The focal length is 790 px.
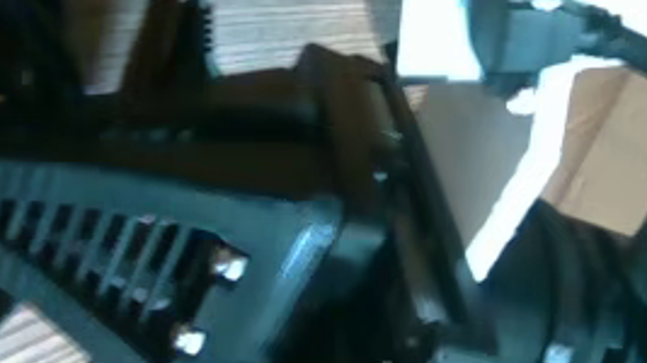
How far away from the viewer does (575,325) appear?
170mm

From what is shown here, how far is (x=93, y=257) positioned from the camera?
0.154 m

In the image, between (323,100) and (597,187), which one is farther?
(597,187)

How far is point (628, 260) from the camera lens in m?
0.184

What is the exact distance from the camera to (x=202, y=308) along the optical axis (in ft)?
0.503

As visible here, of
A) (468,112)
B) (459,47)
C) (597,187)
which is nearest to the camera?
(459,47)

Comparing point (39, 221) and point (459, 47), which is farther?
point (39, 221)

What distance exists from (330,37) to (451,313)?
6.68 inches

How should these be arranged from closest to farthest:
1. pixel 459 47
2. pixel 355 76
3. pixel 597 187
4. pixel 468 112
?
pixel 459 47
pixel 468 112
pixel 355 76
pixel 597 187

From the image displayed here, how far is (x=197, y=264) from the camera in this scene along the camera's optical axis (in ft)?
0.505

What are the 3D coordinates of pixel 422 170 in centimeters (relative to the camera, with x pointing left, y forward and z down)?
(-2.0, 15.6, -0.2)

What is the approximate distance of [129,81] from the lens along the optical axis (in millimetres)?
204

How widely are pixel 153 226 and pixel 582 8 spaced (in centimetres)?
8.5

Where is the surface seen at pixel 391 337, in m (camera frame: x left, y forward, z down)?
(-0.012, 0.137, 0.027)

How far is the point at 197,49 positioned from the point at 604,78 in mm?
609

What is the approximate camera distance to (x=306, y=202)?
0.452 feet

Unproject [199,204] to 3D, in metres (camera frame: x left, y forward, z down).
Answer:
(0.021, 0.140, 0.004)

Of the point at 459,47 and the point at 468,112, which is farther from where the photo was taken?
the point at 468,112

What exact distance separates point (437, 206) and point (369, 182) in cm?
1.4

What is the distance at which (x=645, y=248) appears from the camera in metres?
0.187

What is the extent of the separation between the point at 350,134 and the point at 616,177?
0.780 meters

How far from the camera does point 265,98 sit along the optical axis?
0.163 metres
